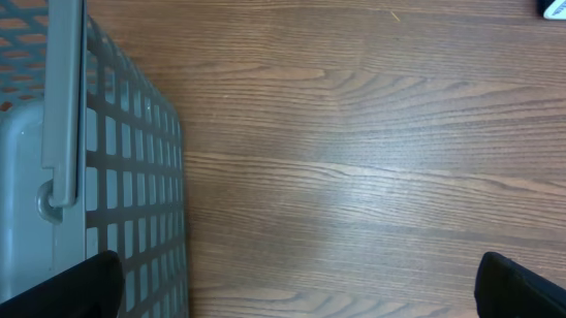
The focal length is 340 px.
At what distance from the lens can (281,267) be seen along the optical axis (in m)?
0.42

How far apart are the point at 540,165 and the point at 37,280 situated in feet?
2.11

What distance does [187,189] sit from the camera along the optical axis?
44.2 centimetres

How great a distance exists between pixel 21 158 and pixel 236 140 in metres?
0.29

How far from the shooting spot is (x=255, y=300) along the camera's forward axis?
42.1 cm

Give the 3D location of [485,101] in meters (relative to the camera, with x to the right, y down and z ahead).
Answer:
(0.261, -0.074, 0.417)

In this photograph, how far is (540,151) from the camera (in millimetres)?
405

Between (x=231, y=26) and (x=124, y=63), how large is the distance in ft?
0.72

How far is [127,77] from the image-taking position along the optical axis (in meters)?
0.28

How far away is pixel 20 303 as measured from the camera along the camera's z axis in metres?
0.07

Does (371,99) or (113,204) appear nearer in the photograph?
(113,204)

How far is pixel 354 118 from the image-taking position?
43.0 cm

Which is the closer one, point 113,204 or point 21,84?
point 113,204

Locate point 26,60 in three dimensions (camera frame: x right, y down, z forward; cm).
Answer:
(-26.4, -10.2, 34.9)

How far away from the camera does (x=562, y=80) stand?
411 millimetres

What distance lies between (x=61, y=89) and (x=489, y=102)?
0.45m

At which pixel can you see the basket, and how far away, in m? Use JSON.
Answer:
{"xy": [25, 172], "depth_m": 0.451}

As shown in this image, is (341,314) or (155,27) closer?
(341,314)
